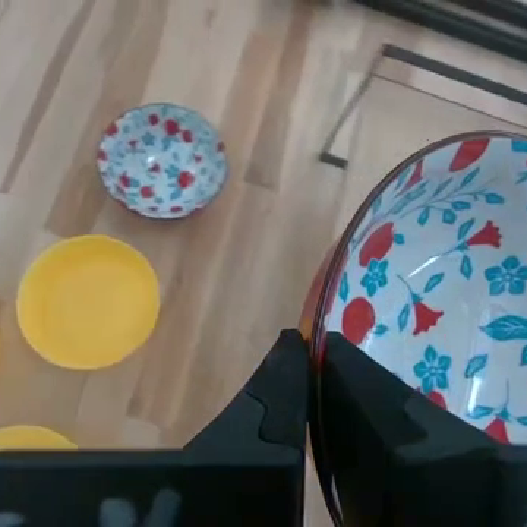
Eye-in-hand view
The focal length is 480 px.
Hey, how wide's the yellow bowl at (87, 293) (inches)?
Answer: Around 4.7 in across.
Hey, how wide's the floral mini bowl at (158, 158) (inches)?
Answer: Around 4.7 in across.
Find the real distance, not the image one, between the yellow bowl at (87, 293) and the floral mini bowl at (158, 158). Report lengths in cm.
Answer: The distance is about 15.6 cm.
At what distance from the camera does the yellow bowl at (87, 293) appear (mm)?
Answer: I'd estimate 454 mm.
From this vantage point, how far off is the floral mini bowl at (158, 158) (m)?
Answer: Estimated at 0.496 m.
